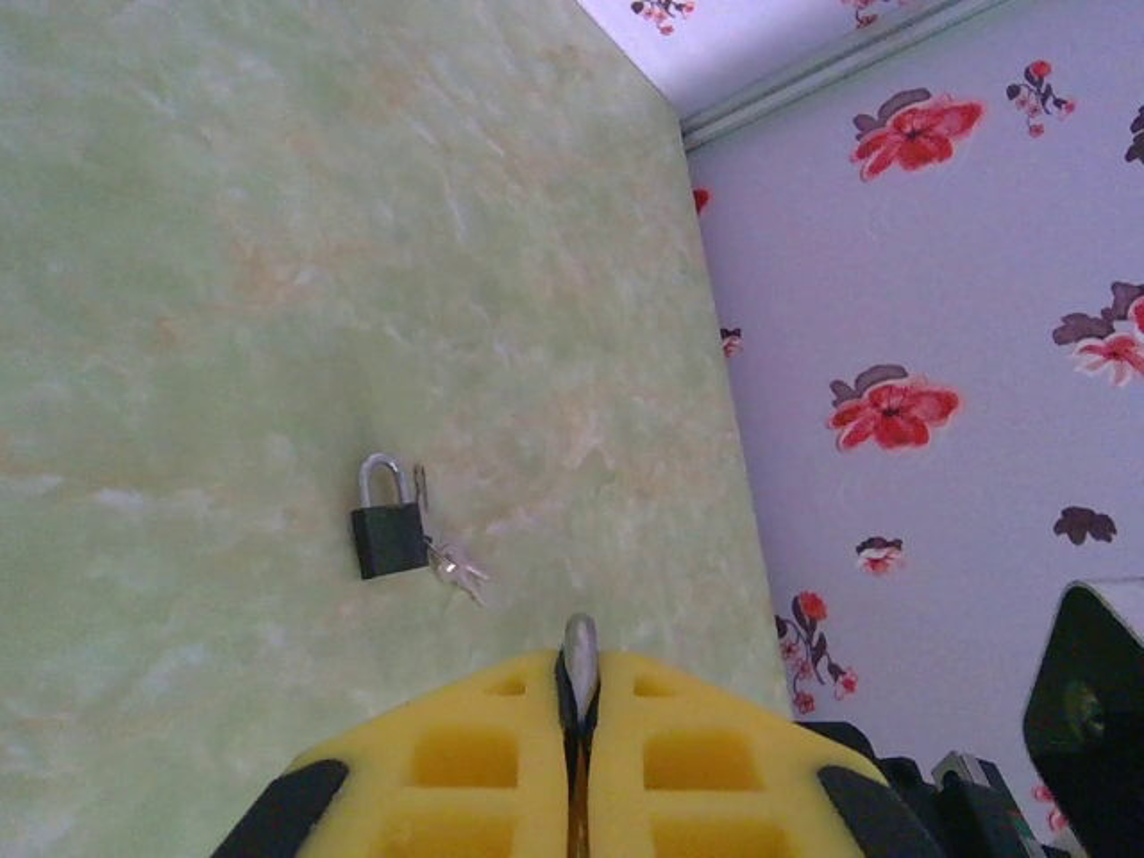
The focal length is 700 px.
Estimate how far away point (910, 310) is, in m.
0.676
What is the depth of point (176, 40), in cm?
26.8
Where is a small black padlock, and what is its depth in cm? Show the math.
Location: (390, 544)
Opposite edges: (371, 456), (396, 570)
Apparent size = sqrt((396 - 371)**2 + (570 - 456)**2) = 117 px
True size ~ 4.8 cm
Distance from the camera = focal length * true size / apparent size = 700 * 4.8 / 117 = 28.7 cm
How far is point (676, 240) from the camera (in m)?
0.679
